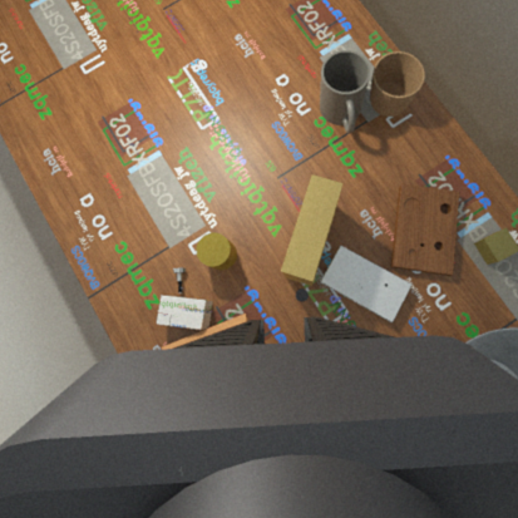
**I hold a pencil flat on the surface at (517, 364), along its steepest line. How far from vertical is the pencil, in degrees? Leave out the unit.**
26

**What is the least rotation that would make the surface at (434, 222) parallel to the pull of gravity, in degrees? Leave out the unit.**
90

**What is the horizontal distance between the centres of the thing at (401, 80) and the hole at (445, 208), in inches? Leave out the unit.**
8

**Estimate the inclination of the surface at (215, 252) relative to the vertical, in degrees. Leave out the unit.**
90

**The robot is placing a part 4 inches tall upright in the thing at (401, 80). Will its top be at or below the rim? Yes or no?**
No

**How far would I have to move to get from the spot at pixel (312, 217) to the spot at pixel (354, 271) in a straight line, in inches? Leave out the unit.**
5

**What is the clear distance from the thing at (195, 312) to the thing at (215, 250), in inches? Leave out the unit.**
2

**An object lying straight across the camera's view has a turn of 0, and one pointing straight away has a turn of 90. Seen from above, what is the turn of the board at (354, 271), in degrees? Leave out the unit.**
31

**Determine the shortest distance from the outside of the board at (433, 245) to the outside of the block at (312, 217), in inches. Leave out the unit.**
4

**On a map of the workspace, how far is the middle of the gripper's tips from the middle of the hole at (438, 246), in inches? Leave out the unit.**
9

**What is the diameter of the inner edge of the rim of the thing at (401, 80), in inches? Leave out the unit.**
3

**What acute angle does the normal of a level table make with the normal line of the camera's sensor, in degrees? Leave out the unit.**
10

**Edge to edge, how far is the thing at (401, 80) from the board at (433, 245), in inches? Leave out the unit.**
5

